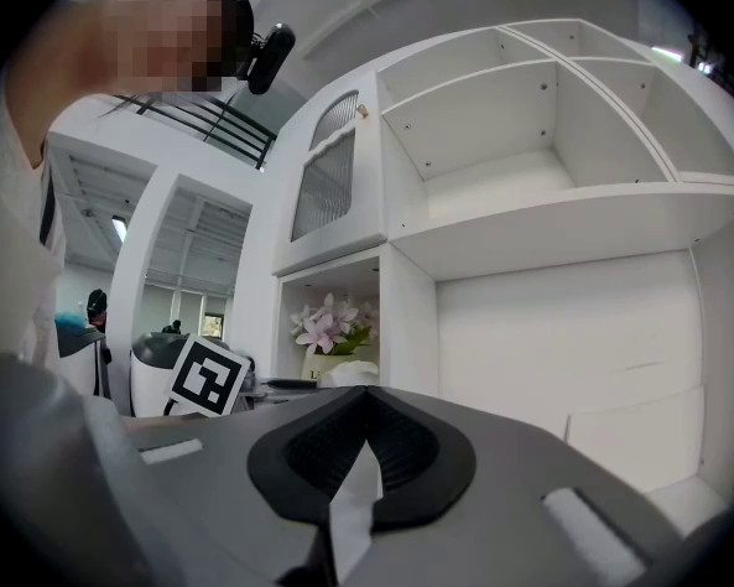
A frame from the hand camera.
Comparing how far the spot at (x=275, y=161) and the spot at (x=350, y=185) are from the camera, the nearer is the spot at (x=350, y=185).
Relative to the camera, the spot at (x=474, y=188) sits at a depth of 410 millimeters.
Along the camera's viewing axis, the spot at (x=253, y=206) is 1632 millimeters out.
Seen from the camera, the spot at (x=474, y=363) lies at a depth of 359 millimeters.
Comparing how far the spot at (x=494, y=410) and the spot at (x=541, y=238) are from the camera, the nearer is the spot at (x=541, y=238).
